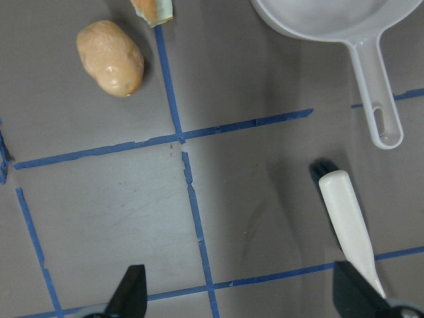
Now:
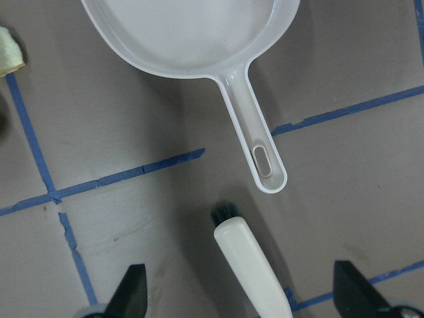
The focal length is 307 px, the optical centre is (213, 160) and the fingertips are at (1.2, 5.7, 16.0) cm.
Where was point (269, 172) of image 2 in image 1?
[383, 131]
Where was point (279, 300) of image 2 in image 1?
[365, 247]
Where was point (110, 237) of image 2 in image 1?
[220, 178]
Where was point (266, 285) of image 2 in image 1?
[357, 232]
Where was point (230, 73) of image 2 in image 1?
[361, 39]
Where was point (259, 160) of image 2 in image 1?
[377, 120]
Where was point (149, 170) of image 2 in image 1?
[261, 123]
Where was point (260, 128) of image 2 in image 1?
[382, 91]
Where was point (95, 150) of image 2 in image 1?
[218, 101]
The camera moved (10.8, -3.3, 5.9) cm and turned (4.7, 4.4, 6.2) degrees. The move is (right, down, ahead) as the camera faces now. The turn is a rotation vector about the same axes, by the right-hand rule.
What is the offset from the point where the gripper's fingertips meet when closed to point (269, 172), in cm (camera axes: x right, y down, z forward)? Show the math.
In image 1: (383, 131)
Lens distortion: small
Without the rotation = (383, 131) rotated by (-4.7, -4.4, -6.2) degrees = (350, 141)
Disparity in x = 350 - 269 = 81 px
Pixels from centre = 350 - 213 = 137 px
Depth = (focal length · move right - pixels from centre · move ahead) / disparity = (307 · 10.8 - 137 · 5.9) / 81 = (3315.6 - 808.3) / 81 = 2507.3 / 81 = 31.0 cm
Right of the camera = (x - centre x) · depth / focal length = (269 - 213) · 31.0 / 307 = 5.7 cm
Down from the camera = (y - centre y) · depth / focal length = (172 - 160) · 31.0 / 307 = 1.2 cm
Offset = (right, down, depth) - fingertips = (5.7, 1.2, 31.0) - (1.2, 5.7, 16.0) = (4.5, -4.5, 15.0) cm
Between the fingers? no
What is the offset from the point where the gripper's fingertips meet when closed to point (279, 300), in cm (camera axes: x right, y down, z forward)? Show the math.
In image 1: (365, 247)
Lens distortion: small
Without the rotation = (365, 247) rotated by (-4.7, -4.4, -6.2) degrees = (350, 256)
Disparity in x = 350 - 279 = 71 px
Pixels from centre = 350 - 213 = 137 px
Depth = (focal length · move right - pixels from centre · move ahead) / disparity = (307 · 10.8 - 137 · 5.9) / 71 = (3315.6 - 808.3) / 71 = 2507.3 / 71 = 35.3 cm
Right of the camera = (x - centre x) · depth / focal length = (279 - 213) · 35.3 / 307 = 7.6 cm
Down from the camera = (y - centre y) · depth / focal length = (300 - 160) · 35.3 / 307 = 16.1 cm
Offset = (right, down, depth) - fingertips = (7.6, 16.1, 35.3) - (1.2, 5.7, 16.0) = (6.4, 10.4, 19.3) cm
Between the fingers? no
